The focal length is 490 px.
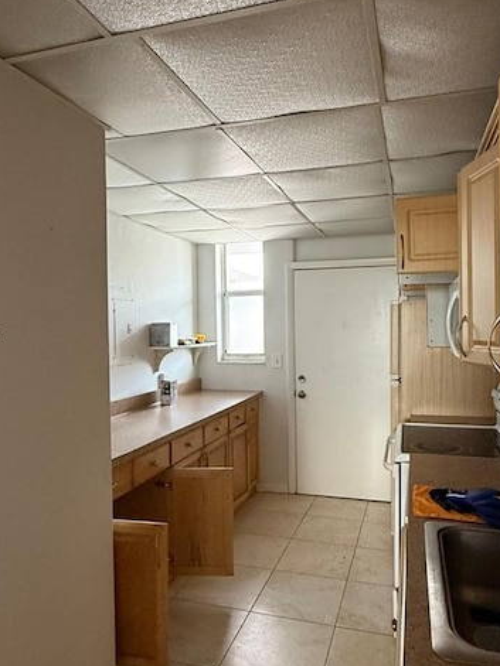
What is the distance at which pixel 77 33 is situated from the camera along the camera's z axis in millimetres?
1371

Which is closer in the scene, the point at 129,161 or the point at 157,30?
the point at 157,30

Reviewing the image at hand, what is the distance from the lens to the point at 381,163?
7.98 ft

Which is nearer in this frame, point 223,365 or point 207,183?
point 207,183

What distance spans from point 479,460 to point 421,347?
1092 mm

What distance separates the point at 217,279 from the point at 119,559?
9.59 feet

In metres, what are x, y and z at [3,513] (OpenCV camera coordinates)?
(-0.73, 0.54, 1.49)

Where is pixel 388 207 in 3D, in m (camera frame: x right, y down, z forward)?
(0.94, -0.84, 3.26)

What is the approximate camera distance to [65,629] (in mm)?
1721

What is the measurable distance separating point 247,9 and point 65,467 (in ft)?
5.01

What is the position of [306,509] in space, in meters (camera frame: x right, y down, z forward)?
(0.48, 1.46, 4.02)

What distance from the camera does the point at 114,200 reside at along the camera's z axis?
3073mm

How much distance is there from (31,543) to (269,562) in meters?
1.96

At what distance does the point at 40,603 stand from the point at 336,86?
6.50 ft

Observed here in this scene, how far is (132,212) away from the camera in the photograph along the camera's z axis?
3.41 meters

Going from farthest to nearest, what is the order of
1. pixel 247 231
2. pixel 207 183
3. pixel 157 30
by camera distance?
pixel 247 231 > pixel 207 183 > pixel 157 30

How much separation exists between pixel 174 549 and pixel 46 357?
1671mm

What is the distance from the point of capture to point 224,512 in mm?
2809

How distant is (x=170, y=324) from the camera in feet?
12.5

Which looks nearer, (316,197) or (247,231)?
(316,197)

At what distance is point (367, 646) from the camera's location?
2.29 meters

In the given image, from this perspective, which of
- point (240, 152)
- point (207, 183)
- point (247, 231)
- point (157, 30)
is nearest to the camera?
point (157, 30)

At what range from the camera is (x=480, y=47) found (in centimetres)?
143
